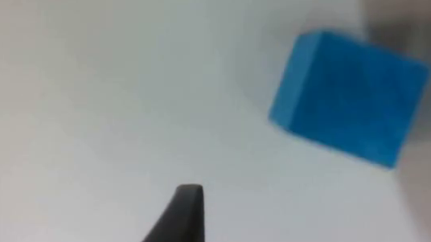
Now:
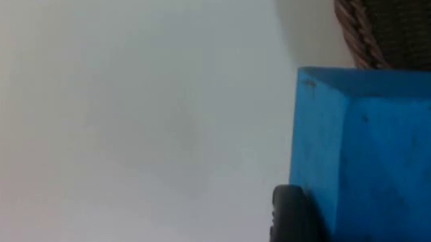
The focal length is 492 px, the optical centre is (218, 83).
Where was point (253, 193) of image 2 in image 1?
[240, 20]
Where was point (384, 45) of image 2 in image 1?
out of view
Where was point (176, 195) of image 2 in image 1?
[136, 24]
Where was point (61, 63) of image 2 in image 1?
out of view
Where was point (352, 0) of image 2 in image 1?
out of view
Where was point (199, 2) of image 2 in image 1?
out of view
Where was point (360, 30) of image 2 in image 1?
out of view
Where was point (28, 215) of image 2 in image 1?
out of view
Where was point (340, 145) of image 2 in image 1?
on the gripper
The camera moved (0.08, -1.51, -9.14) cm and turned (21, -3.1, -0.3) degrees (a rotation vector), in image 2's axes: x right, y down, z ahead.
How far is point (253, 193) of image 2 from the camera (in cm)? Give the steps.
Same point in image 1: (240, 20)
Lens distortion: small
Corrected for the turn = (240, 20) rotated by (-21, 3.1, 0.3) degrees = (268, 203)
Shift in x = 268 - 253 = 15 px
Pixels from centre = 268 - 218 = 50 px
Depth = (focal length × move right - pixels from centre × move ahead) / shift = (492 × 0.08 - 50 × (-9.14)) / 15 = (39.36 - (-457)) / 15 = 496.36 / 15 = 33.1 cm
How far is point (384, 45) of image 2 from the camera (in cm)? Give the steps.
Same point in image 1: out of view, so can't triangulate
Estimated depth ≈ 35.3 cm
